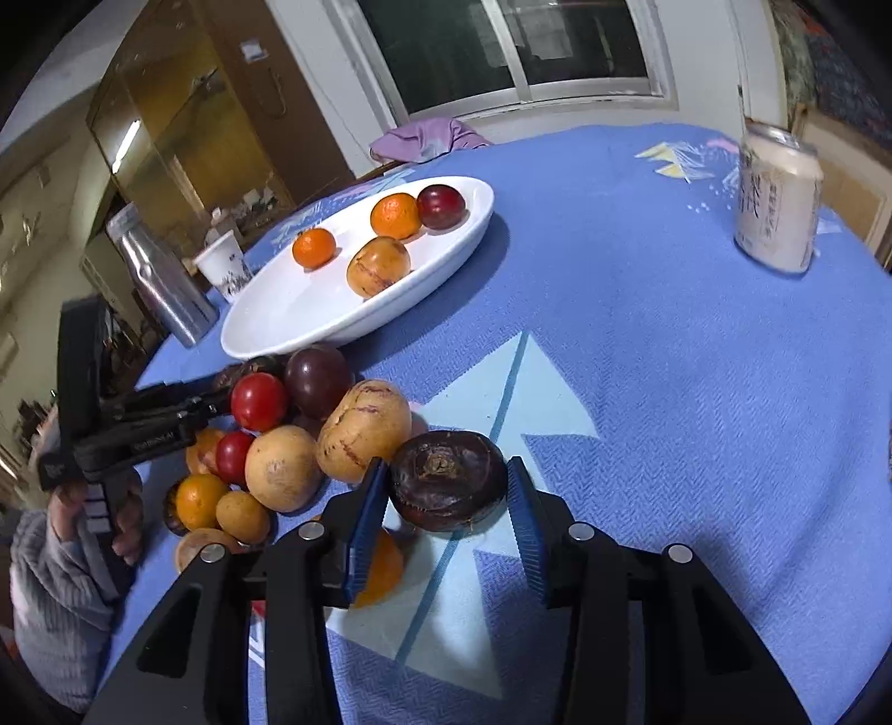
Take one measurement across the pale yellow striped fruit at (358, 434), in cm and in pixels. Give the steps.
Real size ≈ 4.5 cm
Edge pixels: (322, 470), (401, 393)
Size in pixels = √((401 − 322)² + (470 − 393)²) = 110 px
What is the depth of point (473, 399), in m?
0.161
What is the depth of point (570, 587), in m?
0.061
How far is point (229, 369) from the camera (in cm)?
19.2
